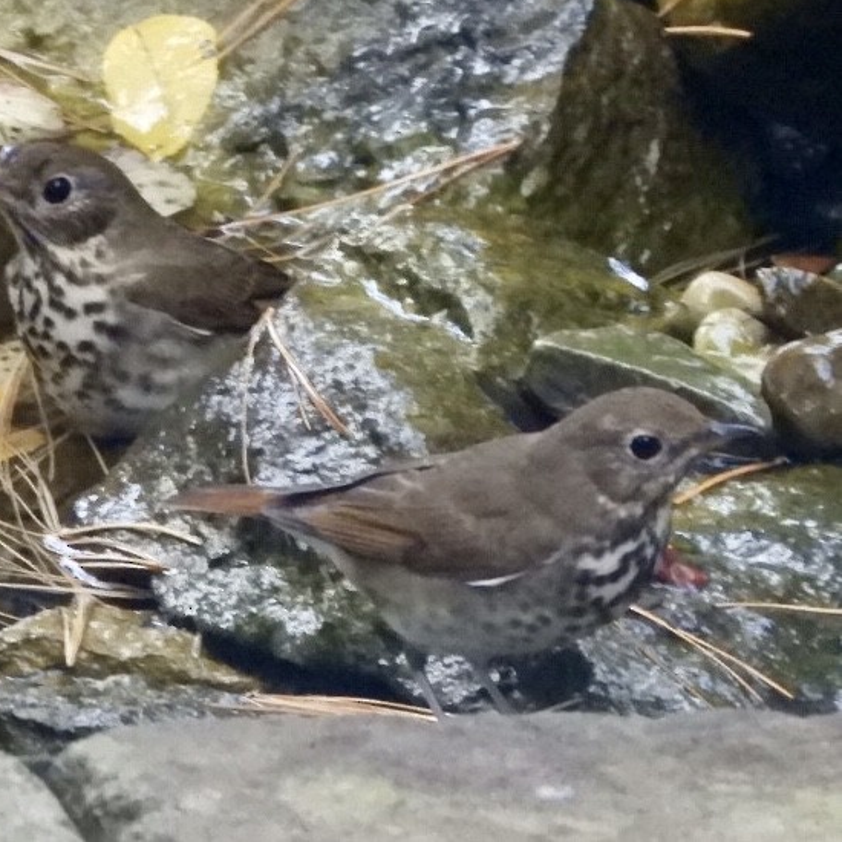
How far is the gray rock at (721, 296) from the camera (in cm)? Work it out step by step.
Edge pixels: (680, 299), (761, 294)
Actual size ~ 19.8 cm
Size in the image = sqrt((761 - 680)**2 + (299 - 294)**2) = 81 px
Focal length ~ 1770 px
Depth = focal length * actual size / size in the image = 1770 * 19.8 / 81 = 432.7 cm
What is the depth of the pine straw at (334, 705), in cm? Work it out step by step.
Edge pixels: (235, 704), (430, 710)
Actual size ~ 34.0 cm
Size in the image = sqrt((430 - 235)**2 + (710 - 704)**2) = 195 px
Depth = focal length * actual size / size in the image = 1770 * 34.0 / 195 = 308.6 cm
